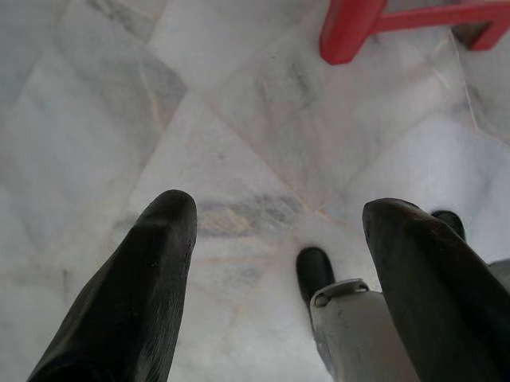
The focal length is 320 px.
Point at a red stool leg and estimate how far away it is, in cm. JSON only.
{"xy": [351, 19], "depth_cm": 50.2}
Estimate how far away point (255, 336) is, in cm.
64.9
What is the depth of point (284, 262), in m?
0.643
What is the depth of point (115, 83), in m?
0.674
